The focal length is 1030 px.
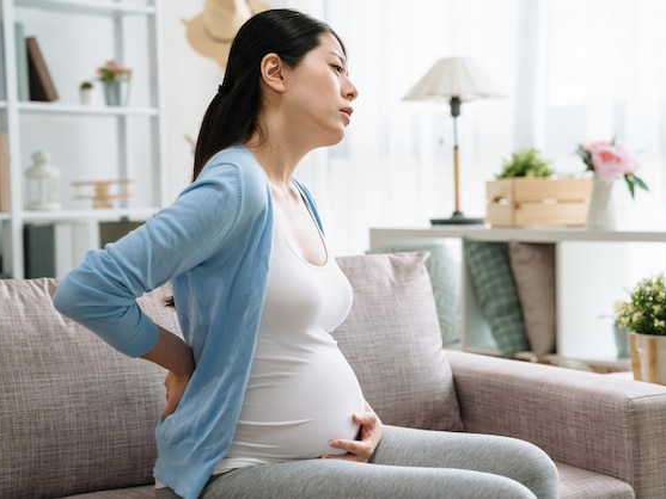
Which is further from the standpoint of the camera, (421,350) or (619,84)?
(619,84)

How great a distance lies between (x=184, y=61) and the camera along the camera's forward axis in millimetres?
5093

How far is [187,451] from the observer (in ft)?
4.58

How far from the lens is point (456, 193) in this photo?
3.86m

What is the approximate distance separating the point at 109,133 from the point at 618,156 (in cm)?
254

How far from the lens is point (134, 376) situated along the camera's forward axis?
1.76 metres

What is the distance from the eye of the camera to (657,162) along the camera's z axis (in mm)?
3644

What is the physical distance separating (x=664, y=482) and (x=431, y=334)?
54cm

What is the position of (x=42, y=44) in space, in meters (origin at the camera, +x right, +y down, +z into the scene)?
(-1.28, -0.90, 4.58)

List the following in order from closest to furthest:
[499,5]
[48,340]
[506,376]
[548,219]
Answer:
[48,340], [506,376], [548,219], [499,5]

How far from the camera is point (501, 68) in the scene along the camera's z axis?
415 centimetres

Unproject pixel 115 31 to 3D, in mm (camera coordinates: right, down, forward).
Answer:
(-951, -954, 4534)

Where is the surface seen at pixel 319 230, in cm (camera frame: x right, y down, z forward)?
(-2, -3, 160)

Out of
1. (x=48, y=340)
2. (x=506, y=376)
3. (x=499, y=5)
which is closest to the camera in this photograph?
(x=48, y=340)

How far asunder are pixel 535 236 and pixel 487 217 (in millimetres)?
328

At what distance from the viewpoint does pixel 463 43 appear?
4286mm

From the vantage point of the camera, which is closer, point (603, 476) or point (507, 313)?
point (603, 476)

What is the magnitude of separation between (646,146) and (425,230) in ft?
2.78

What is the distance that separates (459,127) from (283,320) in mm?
3004

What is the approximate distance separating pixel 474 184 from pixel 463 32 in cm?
63

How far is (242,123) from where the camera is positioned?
1.50m

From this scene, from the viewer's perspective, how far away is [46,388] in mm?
1679

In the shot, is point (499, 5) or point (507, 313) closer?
point (507, 313)
